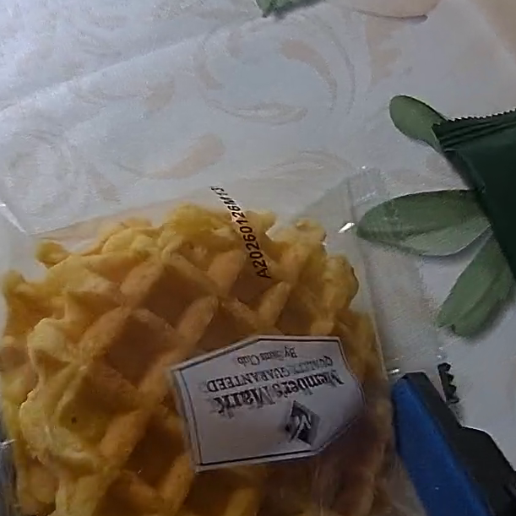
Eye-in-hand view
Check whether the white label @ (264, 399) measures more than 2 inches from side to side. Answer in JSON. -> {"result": false}
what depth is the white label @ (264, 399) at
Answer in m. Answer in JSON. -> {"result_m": 0.09}
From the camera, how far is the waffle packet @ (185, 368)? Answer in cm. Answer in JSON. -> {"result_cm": 8}
